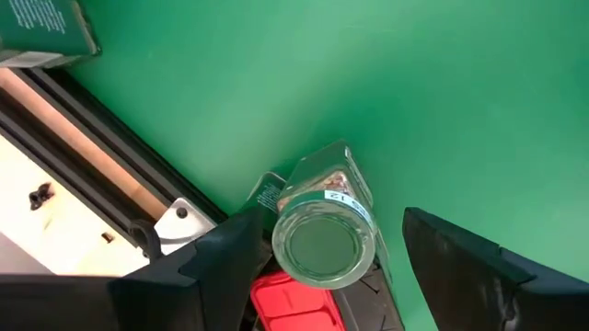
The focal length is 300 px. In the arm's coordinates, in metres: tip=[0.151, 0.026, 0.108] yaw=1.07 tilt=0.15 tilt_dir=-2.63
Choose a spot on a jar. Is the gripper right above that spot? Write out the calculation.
Jar: at (326, 230)
Going straight down, the gripper lands at: (325, 210)
Offset right in the image ≈ 0.001 m
Offset up in the image ≈ -0.008 m
Image right, in the arm's axes = (cos(yaw), sin(yaw)) = (cos(1.07), sin(1.07)) = (0.480, 0.877)
Image up, in the arm's axes = (-sin(yaw), cos(yaw)) = (-0.877, 0.480)
Move = offset right * image right + offset up * image up = 0.001 * (0.480, 0.877) + (-0.008) * (-0.877, 0.480) = (0.007, -0.003) m
Goal = tip + move = (0.151, 0.026) + (0.007, -0.003) = (0.158, 0.023) m
Length of the move = sqrt(0.007^2 + (-0.003)^2) = 0.008 m
Lined up (within 0.02 m)? 0.008 < 0.02, so yes
